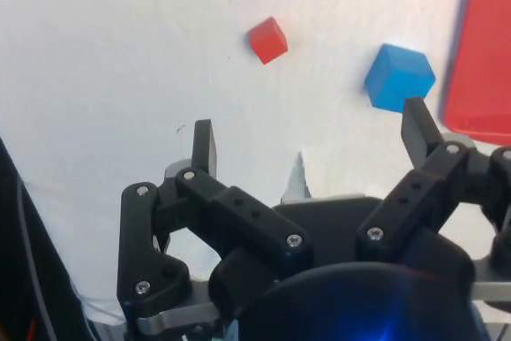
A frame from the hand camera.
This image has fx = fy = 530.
For the small red block @ (267, 38) versus the large blue block @ (399, 77), the bigger one in real life is the large blue block.
In the camera's frame, moving the small red block @ (267, 38) to where the red tray @ (483, 58) is takes 235 mm right, 10 mm down and 44 mm forward.
The large blue block @ (399, 77), when compared with the red tray @ (483, 58) in the photo, sits on the left.
